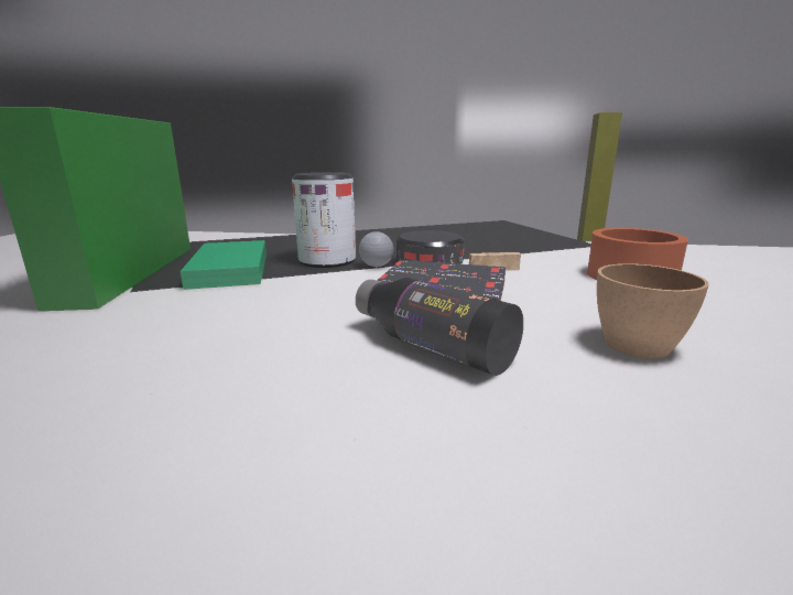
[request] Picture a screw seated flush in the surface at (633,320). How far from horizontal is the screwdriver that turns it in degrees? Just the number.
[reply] 12
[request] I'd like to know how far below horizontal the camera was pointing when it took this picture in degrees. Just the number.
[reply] 19
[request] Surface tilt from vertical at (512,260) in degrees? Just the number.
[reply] 1
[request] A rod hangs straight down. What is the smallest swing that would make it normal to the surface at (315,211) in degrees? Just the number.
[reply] 90
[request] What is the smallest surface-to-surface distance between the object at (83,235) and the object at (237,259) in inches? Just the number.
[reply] 1.5
